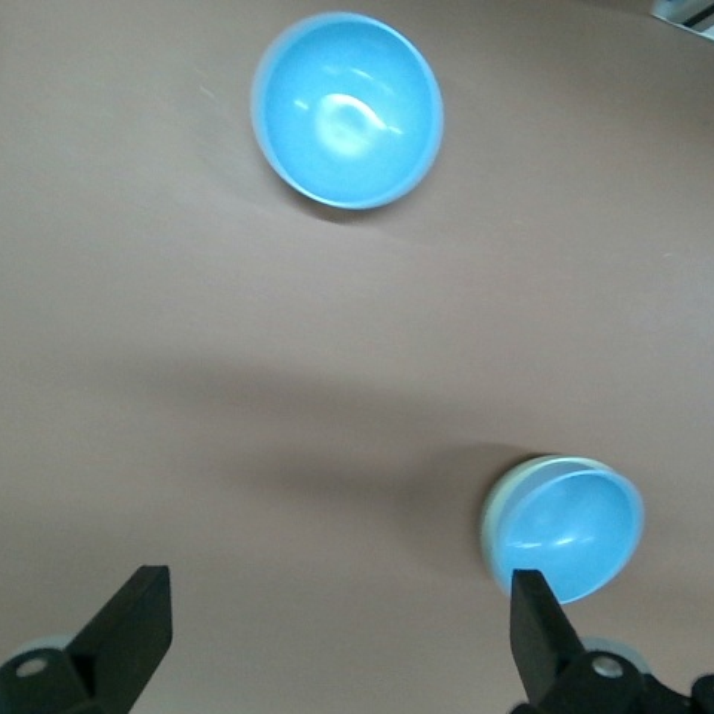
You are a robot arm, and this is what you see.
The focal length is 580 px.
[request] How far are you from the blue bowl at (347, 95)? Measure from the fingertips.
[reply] 402 mm
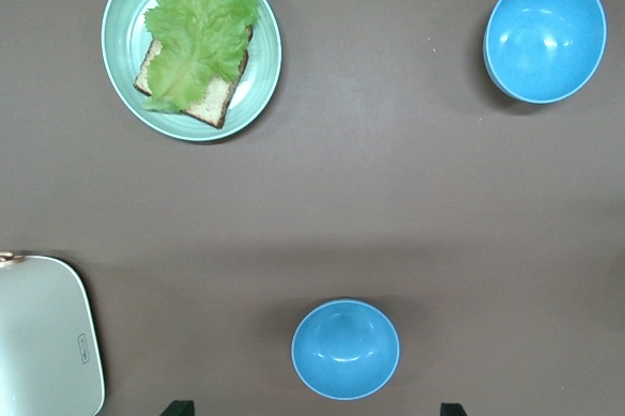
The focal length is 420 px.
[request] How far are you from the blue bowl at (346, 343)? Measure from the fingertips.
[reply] 400 mm
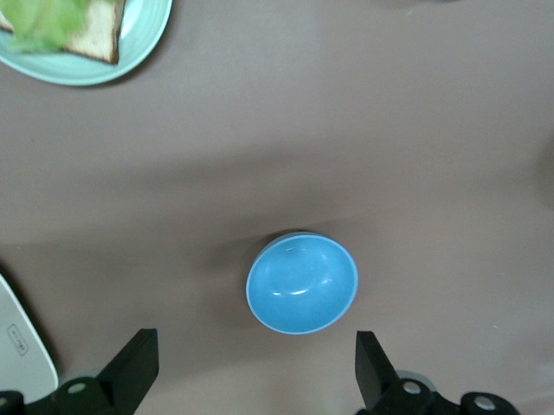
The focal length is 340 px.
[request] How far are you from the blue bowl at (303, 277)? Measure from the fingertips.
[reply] 281 mm
